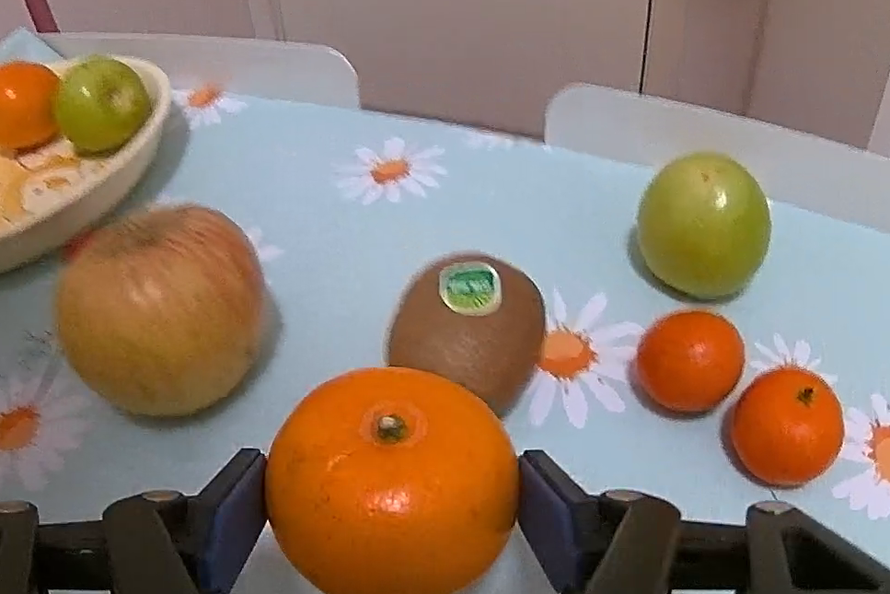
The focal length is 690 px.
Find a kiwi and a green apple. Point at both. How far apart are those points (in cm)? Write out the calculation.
Kiwi: at (471, 318), depth ≈ 20.6 cm
Green apple: at (701, 214), depth ≈ 22.6 cm
Offset across the image ≈ 9.4 cm
Depth offset = 22.6 - 20.6 = 2.0 cm
Total distance = √(offset across the image² + depth offset²) = √(9.4² + 2.0²) = 9.6 cm
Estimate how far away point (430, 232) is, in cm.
29.0
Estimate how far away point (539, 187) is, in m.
0.306
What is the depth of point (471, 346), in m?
0.203
